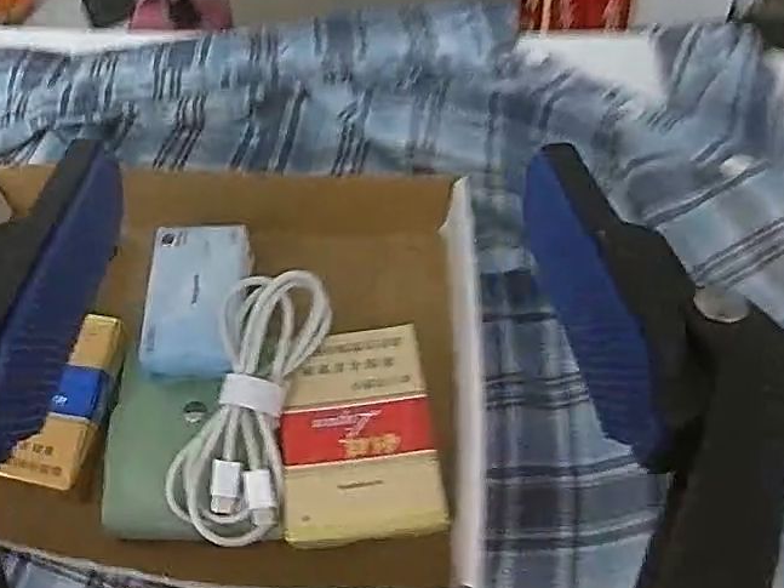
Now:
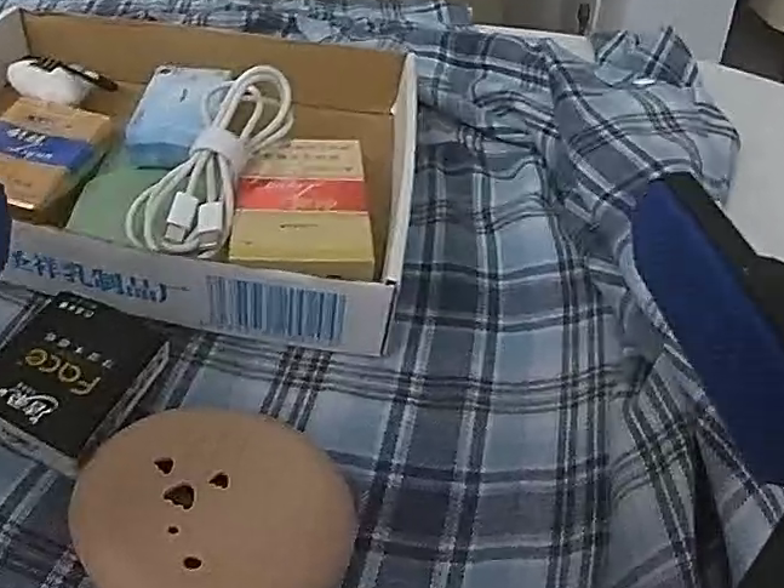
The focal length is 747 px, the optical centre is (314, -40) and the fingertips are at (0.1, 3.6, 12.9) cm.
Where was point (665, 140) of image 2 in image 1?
[768, 279]
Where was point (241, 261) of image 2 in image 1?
[303, 548]
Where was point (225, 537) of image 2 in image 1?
out of view
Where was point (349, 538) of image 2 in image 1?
out of view
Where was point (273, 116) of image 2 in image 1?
[307, 322]
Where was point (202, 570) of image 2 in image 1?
out of view
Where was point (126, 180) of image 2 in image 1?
[153, 405]
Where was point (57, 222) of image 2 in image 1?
[92, 493]
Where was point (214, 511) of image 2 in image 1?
out of view
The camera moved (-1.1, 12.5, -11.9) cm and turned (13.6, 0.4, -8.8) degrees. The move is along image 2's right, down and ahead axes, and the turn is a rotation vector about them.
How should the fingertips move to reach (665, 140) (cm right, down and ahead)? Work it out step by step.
In image 1: (768, 279)
Lens distortion: too large to triangulate
Estimated depth ≈ 32.4 cm
Right of the camera ≈ 16.9 cm
Down from the camera ≈ 8.7 cm
From the fingertips = (right, down, depth) - fingertips = (16.9, 8.7, 32.4) - (0.1, 3.6, 12.9) = (16.8, 5.1, 19.5) cm
Is that point where the fingertips would close? no
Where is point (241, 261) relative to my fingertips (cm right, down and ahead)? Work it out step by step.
In image 1: (303, 548)
Lens distortion: too large to triangulate
Estimated depth ≈ 26.7 cm
Right of the camera ≈ -2.8 cm
Down from the camera ≈ 11.5 cm
From the fingertips = (right, down, depth) - fingertips = (-2.8, 11.5, 26.7) - (0.1, 3.6, 12.9) = (-2.9, 7.9, 13.8) cm
Is that point where the fingertips would close? no
